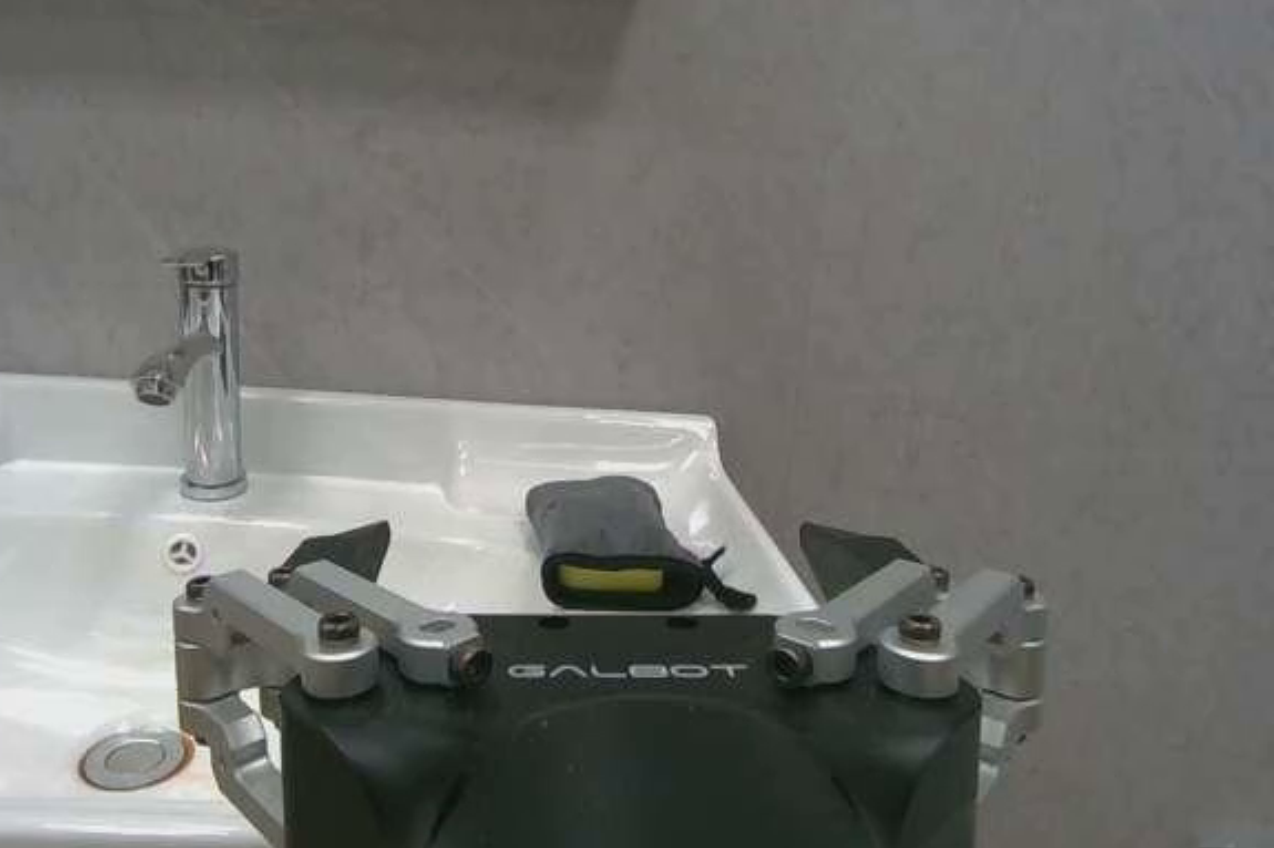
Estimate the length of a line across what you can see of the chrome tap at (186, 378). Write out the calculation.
Real size ≈ 19.0 cm
Endpoints: (182, 253), (191, 497)
Apparent size = √((191 - 182)² + (497 - 253)²) = 244 px
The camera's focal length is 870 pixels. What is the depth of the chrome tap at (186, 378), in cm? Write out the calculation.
Depth = focal length × real size / apparent size = 870 × 19.0 / 244 = 67.7 cm
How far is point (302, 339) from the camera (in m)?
0.73
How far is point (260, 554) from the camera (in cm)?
62.5
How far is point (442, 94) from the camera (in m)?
0.70
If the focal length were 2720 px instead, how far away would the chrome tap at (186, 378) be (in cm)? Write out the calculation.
Depth = focal length × real size / apparent size = 2720 × 19.0 / 244 = 211.8 cm
